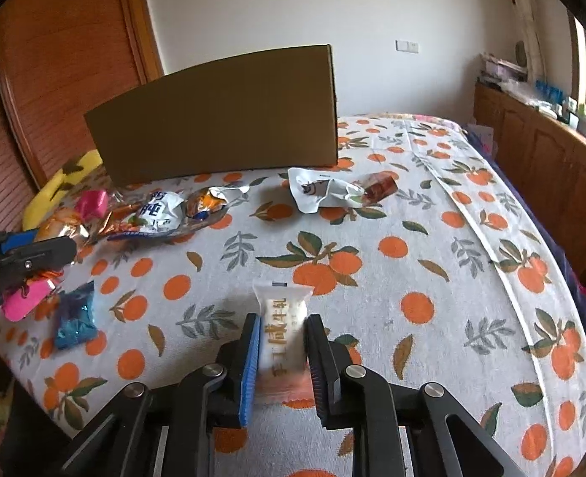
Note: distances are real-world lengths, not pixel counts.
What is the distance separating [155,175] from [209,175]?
0.256 ft

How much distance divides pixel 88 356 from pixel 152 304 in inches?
2.41

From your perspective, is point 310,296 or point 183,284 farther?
point 183,284

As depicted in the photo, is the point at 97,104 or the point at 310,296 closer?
the point at 310,296

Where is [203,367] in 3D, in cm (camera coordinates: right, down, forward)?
(-2.8, 4.1, 7.3)

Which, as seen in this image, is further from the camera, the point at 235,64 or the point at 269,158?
the point at 269,158

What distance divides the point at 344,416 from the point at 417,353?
69mm

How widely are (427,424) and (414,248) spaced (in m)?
0.129

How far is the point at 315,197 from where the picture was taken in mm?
194

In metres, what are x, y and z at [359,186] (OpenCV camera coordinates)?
(0.058, -0.045, 0.219)

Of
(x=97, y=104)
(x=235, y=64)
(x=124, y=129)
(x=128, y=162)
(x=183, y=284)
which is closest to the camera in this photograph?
(x=183, y=284)

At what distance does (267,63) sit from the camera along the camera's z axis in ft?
0.615

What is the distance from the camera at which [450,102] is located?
158.7 cm

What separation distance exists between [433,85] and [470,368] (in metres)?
2.160

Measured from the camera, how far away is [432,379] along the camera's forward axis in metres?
0.098

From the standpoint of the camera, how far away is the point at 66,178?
0.519 metres

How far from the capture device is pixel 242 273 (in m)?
0.163

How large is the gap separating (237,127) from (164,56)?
2.263 m

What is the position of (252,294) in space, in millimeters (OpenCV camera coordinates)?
(-24, 33, 149)

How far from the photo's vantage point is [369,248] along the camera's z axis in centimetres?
16.8

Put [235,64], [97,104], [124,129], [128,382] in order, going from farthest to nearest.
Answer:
1. [97,104]
2. [124,129]
3. [235,64]
4. [128,382]

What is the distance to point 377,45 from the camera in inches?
56.64

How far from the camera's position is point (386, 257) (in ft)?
0.524
